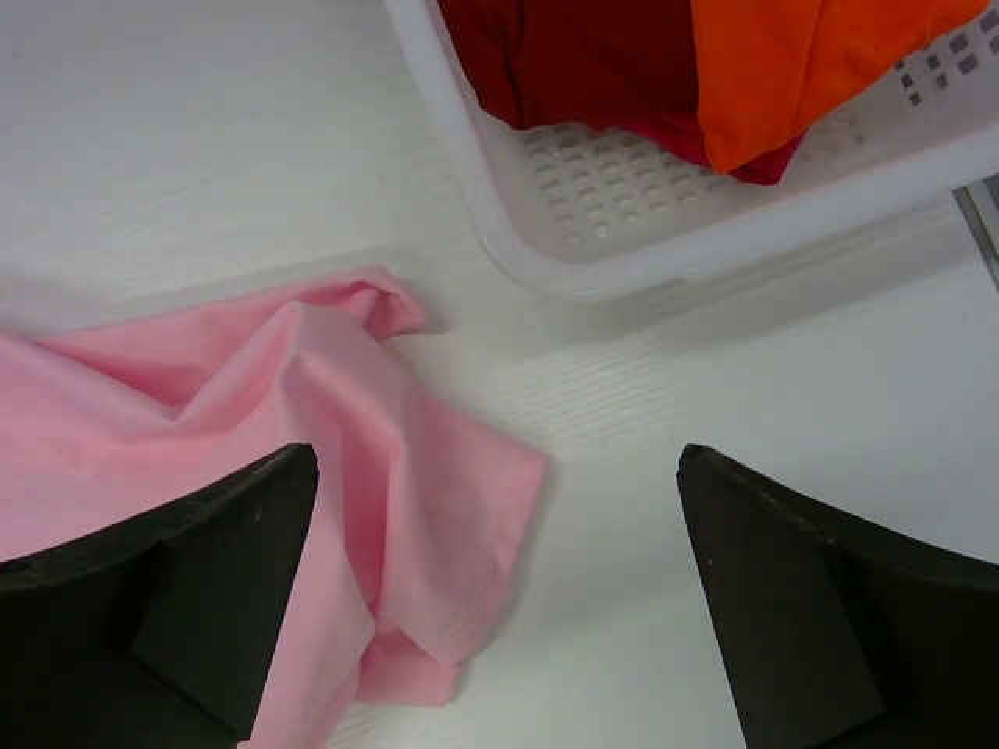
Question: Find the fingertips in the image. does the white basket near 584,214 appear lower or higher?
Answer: higher

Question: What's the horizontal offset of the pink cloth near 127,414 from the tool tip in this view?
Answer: left: 17.3 cm

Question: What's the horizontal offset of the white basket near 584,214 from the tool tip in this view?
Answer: right: 4.4 cm

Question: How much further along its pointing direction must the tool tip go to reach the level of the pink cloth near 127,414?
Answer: 9.0 cm

